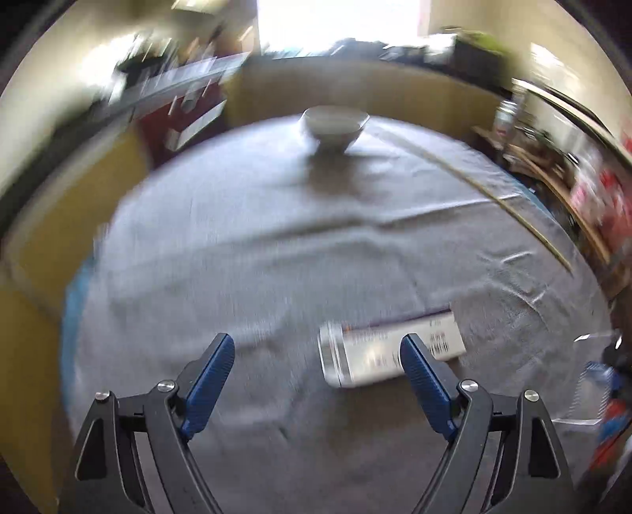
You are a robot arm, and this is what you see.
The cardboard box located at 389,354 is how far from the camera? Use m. Approximately 0.175 meters.
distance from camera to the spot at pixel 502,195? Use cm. Roughly 34.6 centimeters from the viewpoint.
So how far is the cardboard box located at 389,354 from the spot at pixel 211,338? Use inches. Roughly 6.0 inches.
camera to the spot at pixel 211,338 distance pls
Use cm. The camera is 19.9 centimeters from the spot at pixel 211,338.
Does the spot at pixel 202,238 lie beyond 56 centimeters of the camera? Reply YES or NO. NO
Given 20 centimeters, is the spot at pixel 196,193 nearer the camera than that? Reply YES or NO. NO
